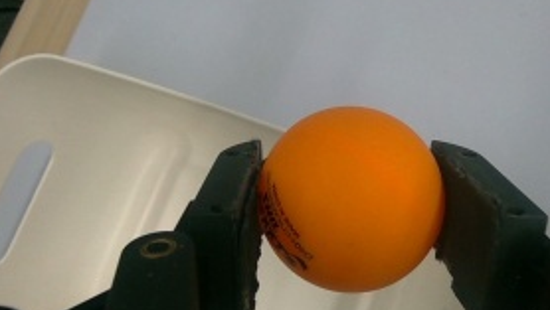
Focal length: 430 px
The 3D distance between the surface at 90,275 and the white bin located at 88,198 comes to 68 millimeters.
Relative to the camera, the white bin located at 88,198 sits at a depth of 328 millimeters.
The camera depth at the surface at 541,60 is 303 millimeters.
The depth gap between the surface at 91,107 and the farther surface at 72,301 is 57 millimeters.
